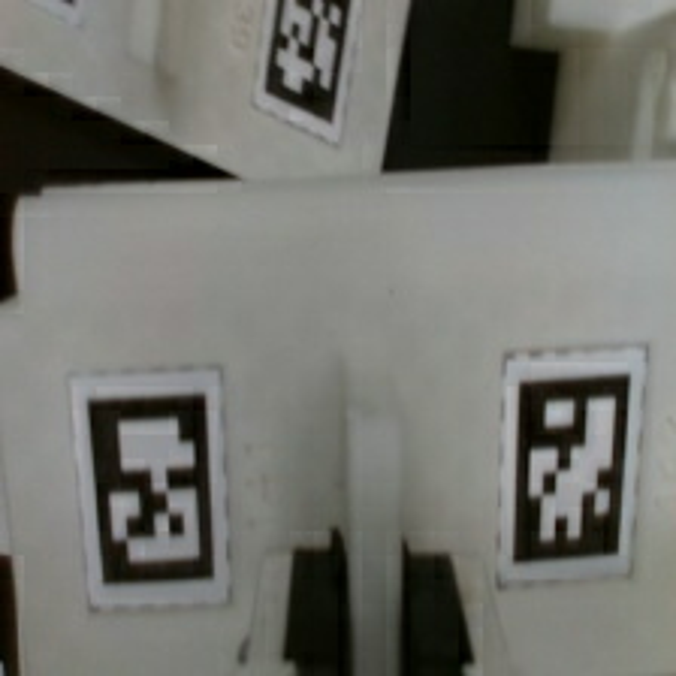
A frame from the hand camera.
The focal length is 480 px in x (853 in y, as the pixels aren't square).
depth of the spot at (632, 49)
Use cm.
10.4
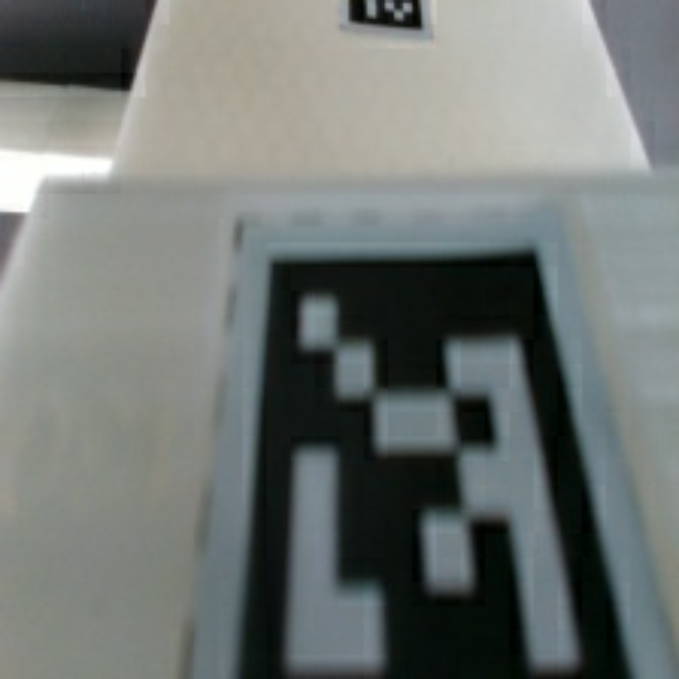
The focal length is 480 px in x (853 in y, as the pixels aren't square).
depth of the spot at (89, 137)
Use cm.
22.4
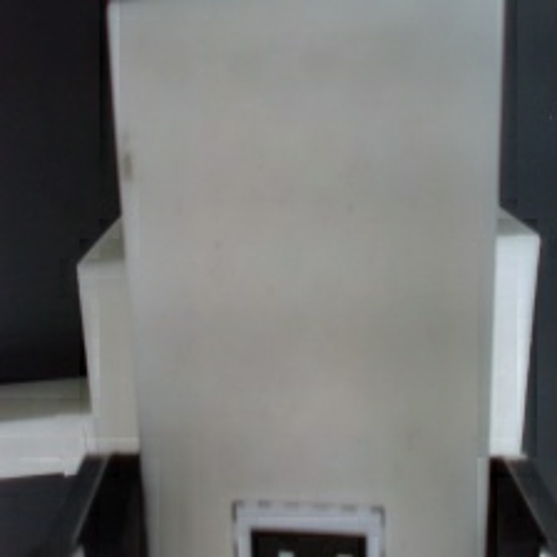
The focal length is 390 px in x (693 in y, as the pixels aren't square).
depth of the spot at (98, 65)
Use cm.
22.2
